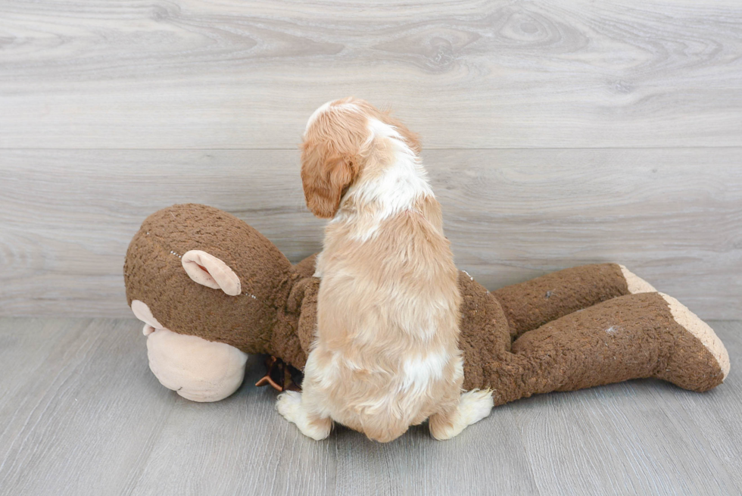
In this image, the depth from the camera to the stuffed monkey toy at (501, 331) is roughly 24.4 inches.
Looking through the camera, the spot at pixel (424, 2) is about 24.7 inches away.
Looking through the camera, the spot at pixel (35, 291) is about 29.3 inches away.
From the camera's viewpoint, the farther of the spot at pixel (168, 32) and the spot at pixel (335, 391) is the spot at pixel (168, 32).
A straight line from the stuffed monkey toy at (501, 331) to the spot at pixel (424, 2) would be 11.8 inches long.
